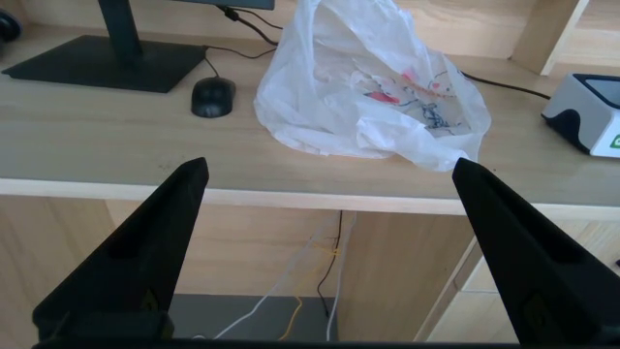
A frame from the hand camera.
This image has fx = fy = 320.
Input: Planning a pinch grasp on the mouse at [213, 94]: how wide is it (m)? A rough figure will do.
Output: Just about 0.05 meters.
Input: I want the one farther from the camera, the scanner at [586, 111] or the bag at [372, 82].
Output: The bag.
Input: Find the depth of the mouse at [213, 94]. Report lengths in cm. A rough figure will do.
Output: About 39 centimeters.
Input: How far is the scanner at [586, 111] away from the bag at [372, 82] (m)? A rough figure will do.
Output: 0.28 meters or so.
